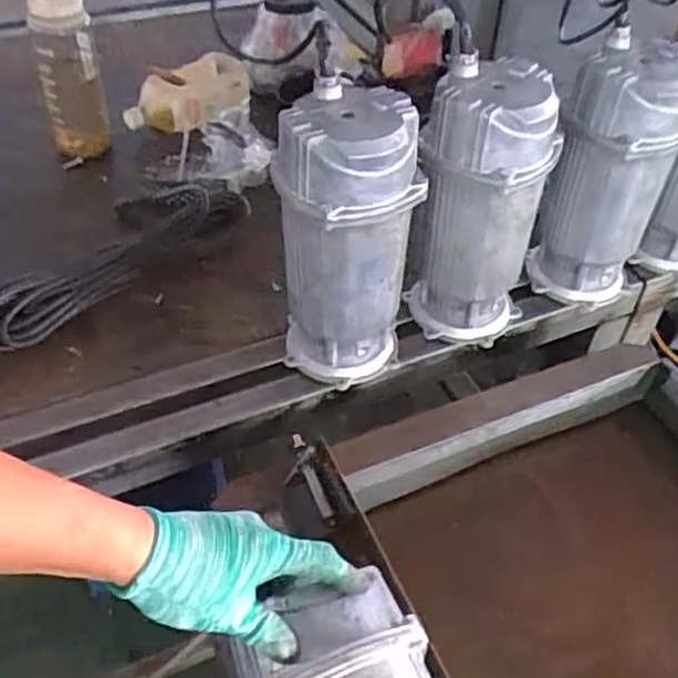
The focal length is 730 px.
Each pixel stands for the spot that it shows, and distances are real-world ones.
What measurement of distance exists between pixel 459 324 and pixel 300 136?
335 millimetres

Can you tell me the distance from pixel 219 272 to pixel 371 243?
1.141 feet

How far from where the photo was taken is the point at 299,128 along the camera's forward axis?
639 millimetres

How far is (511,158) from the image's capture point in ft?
2.23

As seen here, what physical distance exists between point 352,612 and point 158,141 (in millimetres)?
880

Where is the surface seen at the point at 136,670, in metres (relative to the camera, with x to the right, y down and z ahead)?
(-0.334, 0.548, 1.228)

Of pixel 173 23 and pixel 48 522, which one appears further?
pixel 173 23

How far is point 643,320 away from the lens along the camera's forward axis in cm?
103.5

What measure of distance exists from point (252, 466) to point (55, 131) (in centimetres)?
67.4

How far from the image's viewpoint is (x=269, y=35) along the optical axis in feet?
4.01

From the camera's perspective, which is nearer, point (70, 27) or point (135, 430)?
point (135, 430)

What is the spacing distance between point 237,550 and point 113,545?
79 mm

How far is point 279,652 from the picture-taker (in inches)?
19.53

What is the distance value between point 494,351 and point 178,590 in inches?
22.16

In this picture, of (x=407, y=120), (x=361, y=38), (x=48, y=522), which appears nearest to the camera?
(x=48, y=522)

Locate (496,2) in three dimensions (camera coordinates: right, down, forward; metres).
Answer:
(0.234, -0.501, 1.083)

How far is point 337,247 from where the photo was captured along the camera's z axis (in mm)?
681

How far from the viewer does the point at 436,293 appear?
858mm

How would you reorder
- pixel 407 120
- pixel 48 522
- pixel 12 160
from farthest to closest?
pixel 12 160 > pixel 407 120 > pixel 48 522

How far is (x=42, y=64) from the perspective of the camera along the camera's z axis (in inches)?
41.87

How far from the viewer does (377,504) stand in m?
0.80

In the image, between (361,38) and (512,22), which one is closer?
(512,22)

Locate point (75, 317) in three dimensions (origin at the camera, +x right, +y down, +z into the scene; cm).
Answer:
(-32.4, -2.6, 91.3)
